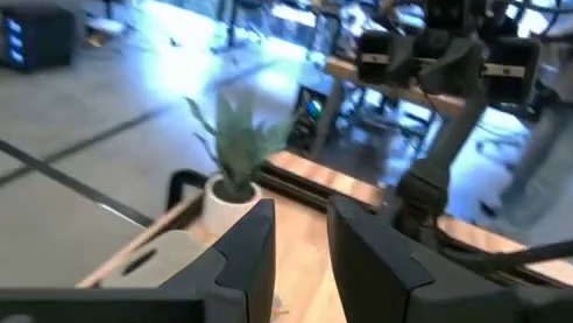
Question: Given the surface at (366, 217) and the surface at (324, 181), return the one closer to the camera.
Answer: the surface at (366, 217)

Question: Say whether the surface at (445, 217) sits closer to the lens than the surface at (49, 177) does.
Answer: yes

Question: What's the depth to the surface at (360, 301)? No need to be exact. Don't use digits.
Answer: eight centimetres

Question: Which is the more distant of the surface at (115, 109) and the surface at (485, 9)?
Answer: the surface at (115, 109)

Question: If I drew a straight line from the surface at (366, 217) to the surface at (445, 217), how long would it be? No need to be exact. Don't use digits.
Answer: eighty-five centimetres

Question: Q: distance between the surface at (485, 9) and the surface at (115, 109)? No need to be exact. Don't use digits.
Answer: two hundred ninety-four centimetres

Question: Estimate the distance that separates the surface at (49, 177) and the surface at (324, 181). No need to be exact. Don't use digits.
Answer: one hundred seventy-seven centimetres

